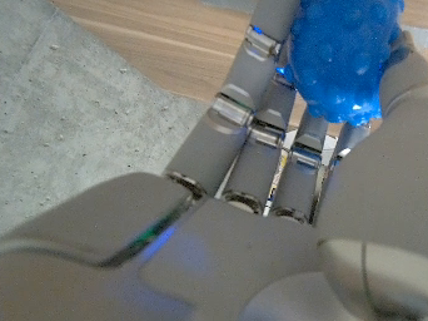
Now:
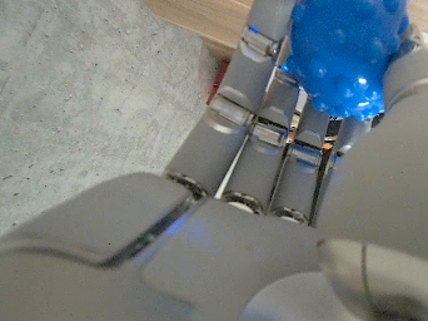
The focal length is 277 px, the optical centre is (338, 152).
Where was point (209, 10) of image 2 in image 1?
[208, 73]
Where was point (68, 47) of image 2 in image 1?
[40, 140]
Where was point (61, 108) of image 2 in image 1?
[34, 215]
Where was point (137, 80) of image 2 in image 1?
[143, 164]
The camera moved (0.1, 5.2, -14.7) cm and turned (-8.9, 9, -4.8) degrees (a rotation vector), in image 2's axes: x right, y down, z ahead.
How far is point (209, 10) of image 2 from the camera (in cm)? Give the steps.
In image 1: (208, 73)
Lens distortion: small, but non-square pixels can throw off triangulation
Depth by eye ≈ 45.7 cm
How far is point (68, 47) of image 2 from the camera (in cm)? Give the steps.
In image 1: (40, 140)
Lens distortion: small, but non-square pixels can throw off triangulation
Depth by eye ≈ 41.0 cm
